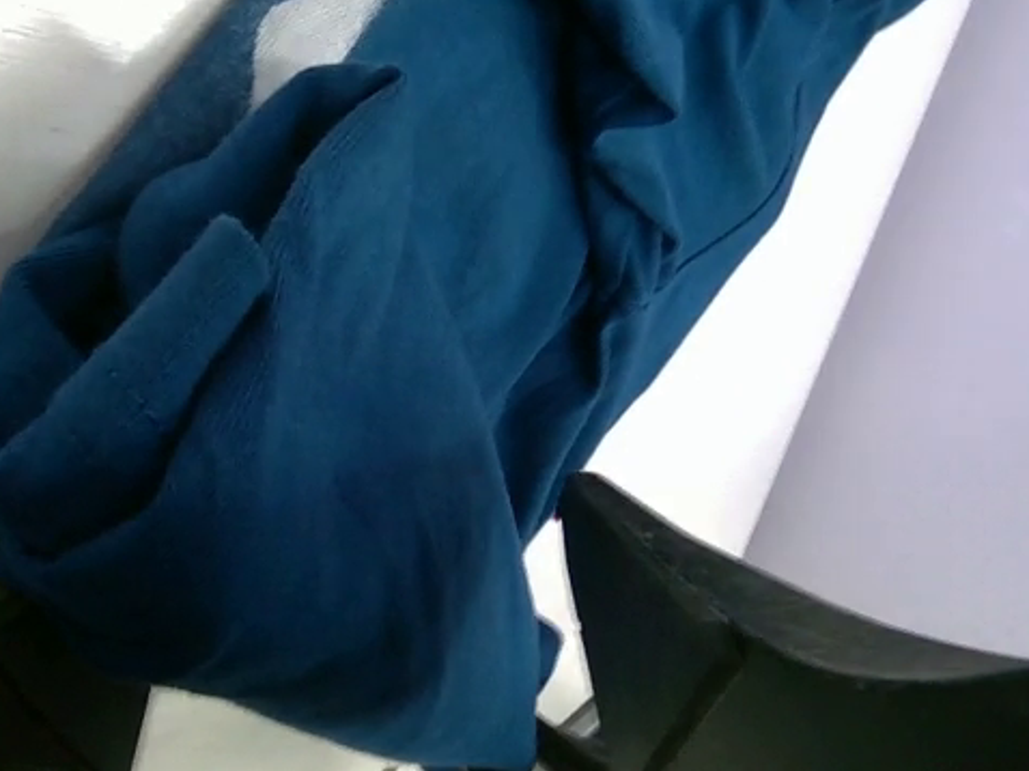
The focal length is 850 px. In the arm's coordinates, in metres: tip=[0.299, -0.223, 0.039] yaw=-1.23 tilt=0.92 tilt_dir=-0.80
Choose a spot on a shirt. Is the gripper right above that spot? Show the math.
Shirt: pixel (334, 384)
Spot straight below the gripper: (371, 487)
Offset right in the image: about -0.022 m
Offset up in the image: about 0.036 m
Image right, in the arm's axes = (cos(yaw), sin(yaw)) = (cos(-1.23), sin(-1.23)) = (0.334, -0.942)
Image up, in the arm's axes = (-sin(yaw), cos(yaw)) = (0.942, 0.334)
Move = offset right * image right + offset up * image up = -0.022 * (0.334, -0.942) + 0.036 * (0.942, 0.334) = (0.027, 0.033) m
New position = tip + move = (0.299, -0.223) + (0.027, 0.033) = (0.326, -0.190) m
Length of the move = sqrt(0.027^2 + 0.033^2) = 0.043 m
Lined up (within 0.02 m)? 0.043 >= 0.02, so no
